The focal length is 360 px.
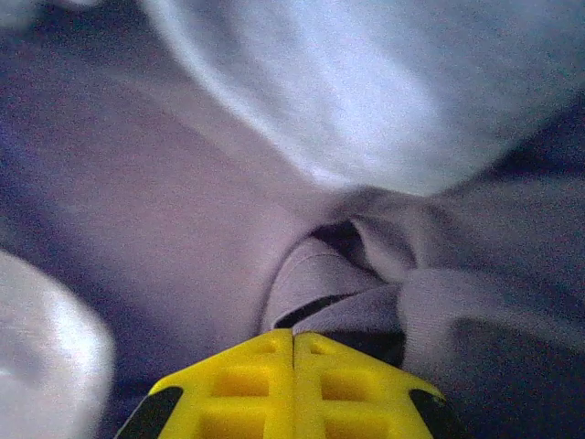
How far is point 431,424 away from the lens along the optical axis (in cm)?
5.5

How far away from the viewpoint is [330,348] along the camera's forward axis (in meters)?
0.080

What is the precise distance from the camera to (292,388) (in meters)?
0.065

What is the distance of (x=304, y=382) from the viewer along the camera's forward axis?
66 millimetres

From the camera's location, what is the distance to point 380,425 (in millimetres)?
60

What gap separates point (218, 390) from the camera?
0.229 feet

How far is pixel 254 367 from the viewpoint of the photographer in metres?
0.072

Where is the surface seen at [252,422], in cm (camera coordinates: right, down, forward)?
(-0.6, 3.4, 6.0)

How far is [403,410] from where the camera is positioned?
5.8cm

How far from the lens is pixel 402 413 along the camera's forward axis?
57mm

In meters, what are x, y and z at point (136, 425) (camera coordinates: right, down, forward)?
(-0.023, 0.031, 0.054)
